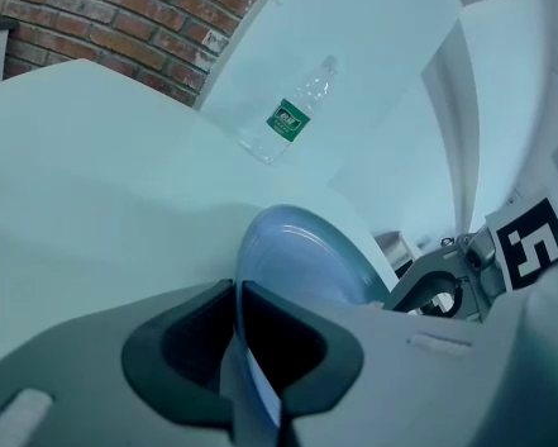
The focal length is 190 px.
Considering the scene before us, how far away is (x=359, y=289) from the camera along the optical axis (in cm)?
25.3

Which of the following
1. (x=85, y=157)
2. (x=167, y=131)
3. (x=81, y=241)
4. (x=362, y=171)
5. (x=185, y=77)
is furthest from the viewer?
(x=362, y=171)

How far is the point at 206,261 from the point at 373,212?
124.8 centimetres

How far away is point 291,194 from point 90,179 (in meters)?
0.300

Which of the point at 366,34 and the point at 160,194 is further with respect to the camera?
the point at 366,34

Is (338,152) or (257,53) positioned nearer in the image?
(257,53)

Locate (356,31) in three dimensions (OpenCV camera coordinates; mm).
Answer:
(187, -383, 278)

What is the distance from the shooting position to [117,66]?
0.917ft

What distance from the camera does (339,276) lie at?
0.248 metres

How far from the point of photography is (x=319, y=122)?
420 millimetres

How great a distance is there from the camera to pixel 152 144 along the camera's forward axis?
16.9 centimetres

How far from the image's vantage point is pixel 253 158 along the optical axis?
0.337 m

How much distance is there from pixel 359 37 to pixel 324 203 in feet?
1.243

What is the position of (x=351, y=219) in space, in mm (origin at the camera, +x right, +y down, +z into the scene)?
(193, -7, 516)

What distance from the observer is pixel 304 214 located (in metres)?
0.227

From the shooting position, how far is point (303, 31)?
0.258 m

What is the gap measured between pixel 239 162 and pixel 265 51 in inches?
8.85

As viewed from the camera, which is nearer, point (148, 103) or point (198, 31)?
point (148, 103)

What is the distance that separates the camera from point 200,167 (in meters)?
0.209

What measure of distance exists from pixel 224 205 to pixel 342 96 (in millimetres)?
391

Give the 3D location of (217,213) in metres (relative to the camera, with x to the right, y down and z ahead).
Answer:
(-0.062, -0.009, 0.184)

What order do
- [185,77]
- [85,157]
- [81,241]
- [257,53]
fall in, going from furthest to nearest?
1. [185,77]
2. [257,53]
3. [85,157]
4. [81,241]
